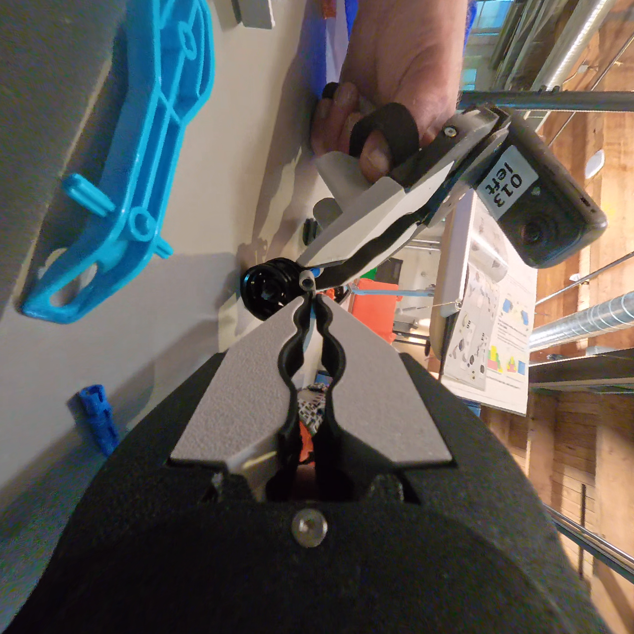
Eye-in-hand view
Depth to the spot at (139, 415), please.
Roughly 3.8 in.

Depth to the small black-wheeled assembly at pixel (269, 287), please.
Roughly 6.0 in.

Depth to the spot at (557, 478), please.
Roughly 146.7 in.

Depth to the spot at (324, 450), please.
Roughly 6.8 in.

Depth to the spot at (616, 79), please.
Roughly 145.9 in.

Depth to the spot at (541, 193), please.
Roughly 7.3 in.

